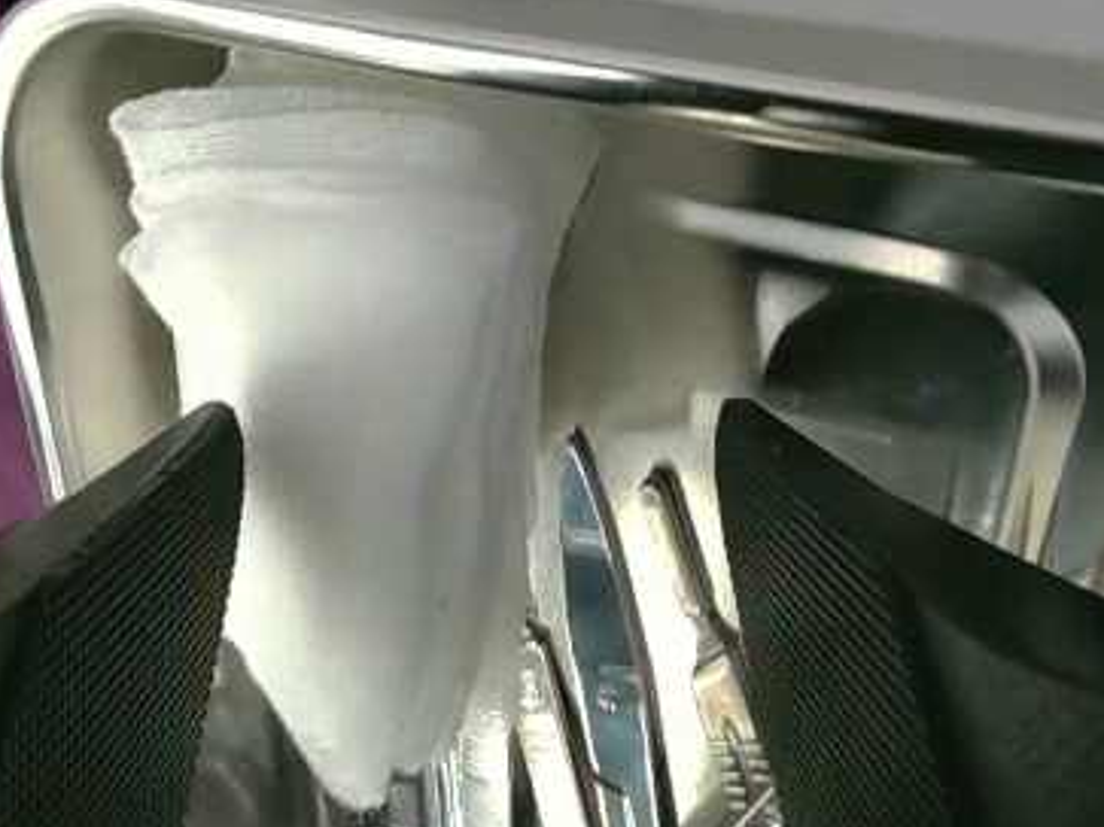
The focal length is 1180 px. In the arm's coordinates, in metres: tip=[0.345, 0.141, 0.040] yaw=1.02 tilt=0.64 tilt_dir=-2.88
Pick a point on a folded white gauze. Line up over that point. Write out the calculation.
Folded white gauze: at (354, 372)
Where the gripper would land: (479, 432)
Error right in the picture ≈ -0.008 m
Error up in the picture ≈ 0.014 m
Picture right, in the arm's axes = (cos(yaw), sin(yaw)) = (cos(1.02), sin(1.02)) = (0.523, 0.852)
Picture up, in the arm's axes = (-sin(yaw), cos(yaw)) = (-0.852, 0.523)
Move = error right × picture right + error up × picture up = -0.008 × (0.523, 0.852) + 0.014 × (-0.852, 0.523) = (-0.016, 0.001) m
Goal = tip + move = (0.345, 0.141) + (-0.016, 0.001) = (0.329, 0.142) m
Length of the move = √((-0.016)² + 0.001²) = 0.016 m
Lined up already (within 0.02 m)? 0.016 < 0.02, so yes
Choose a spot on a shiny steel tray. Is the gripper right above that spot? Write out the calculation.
Shiny steel tray: at (746, 95)
Where the gripper would land: (479, 432)
Error right in the picture ≈ 0.036 m
Error up in the picture ≈ 0.055 m
Picture right, in the arm's axes = (cos(yaw), sin(yaw)) = (cos(1.02), sin(1.02)) = (0.523, 0.852)
Picture up, in the arm's axes = (-sin(yaw), cos(yaw)) = (-0.852, 0.523)
Move = error right × picture right + error up × picture up = 0.036 × (0.523, 0.852) + 0.055 × (-0.852, 0.523) = (-0.028, 0.059) m
Goal = tip + move = (0.345, 0.141) + (-0.028, 0.059) = (0.317, 0.200) m
Length of the move = √((-0.028)² + 0.059²) = 0.065 m
Lined up (within 0.02 m)? 0.065 ≥ 0.02, so no
